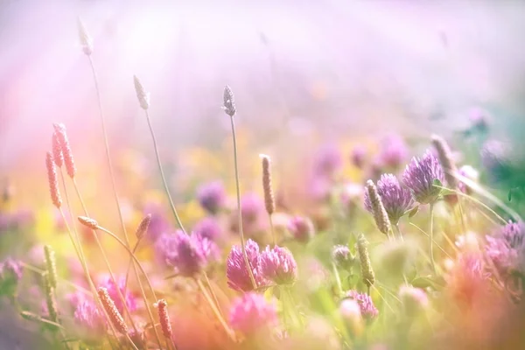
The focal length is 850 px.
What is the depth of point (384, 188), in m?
0.438
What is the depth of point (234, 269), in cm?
42.8
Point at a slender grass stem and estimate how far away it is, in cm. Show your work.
Position in the image: (239, 206)
Edges: (230, 117), (253, 287)
Size in pixels = sqrt((253 - 230)^2 + (287 - 117)^2) = 172 px
True size ≈ 8.4 cm
Distance = focal length * true size / size in pixels = 850 * 8.4 / 172 = 41.5 cm
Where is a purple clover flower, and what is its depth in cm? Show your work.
Position in the image: (423, 178)
Edges: (423, 203), (424, 154)
Size in pixels = sqrt((424 - 423)^2 + (203 - 154)^2) = 49 px
True size ≈ 2.5 cm
Distance = focal length * true size / size in pixels = 850 * 2.5 / 49 = 43.4 cm
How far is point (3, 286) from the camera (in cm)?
55.7
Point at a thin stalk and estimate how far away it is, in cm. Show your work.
Position in the image: (107, 150)
Edges: (89, 56), (128, 245)
Size in pixels = sqrt((128 - 89)^2 + (245 - 56)^2) = 193 px
True size ≈ 10.5 cm
Distance = focal length * true size / size in pixels = 850 * 10.5 / 193 = 46.2 cm
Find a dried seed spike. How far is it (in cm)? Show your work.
Position in the image: (268, 185)
Edges: (263, 154), (270, 214)
Size in pixels = sqrt((270 - 263)^2 + (214 - 154)^2) = 60 px
True size ≈ 3.4 cm
Distance = focal length * true size / size in pixels = 850 * 3.4 / 60 = 48.2 cm
